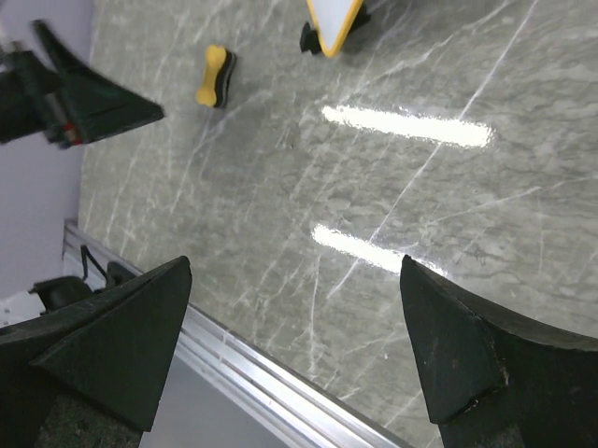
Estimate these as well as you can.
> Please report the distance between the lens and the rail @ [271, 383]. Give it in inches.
About 17.9 inches from the camera.
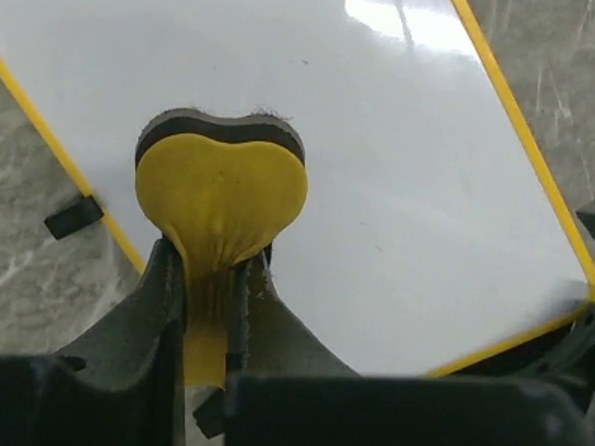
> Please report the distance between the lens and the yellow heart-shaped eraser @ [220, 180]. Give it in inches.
About 4.9 inches from the camera.
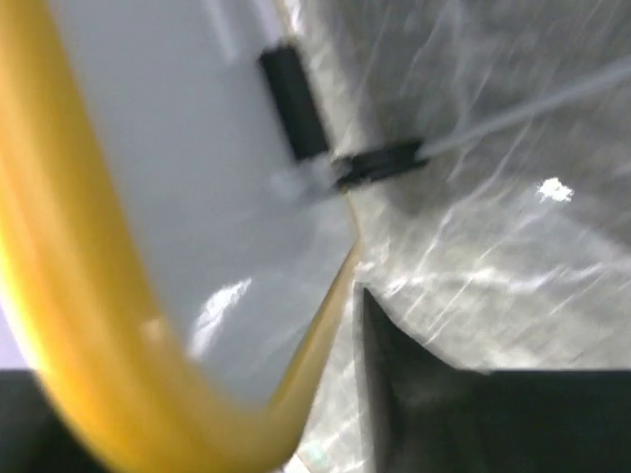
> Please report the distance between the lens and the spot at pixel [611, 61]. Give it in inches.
About 5.1 inches from the camera.
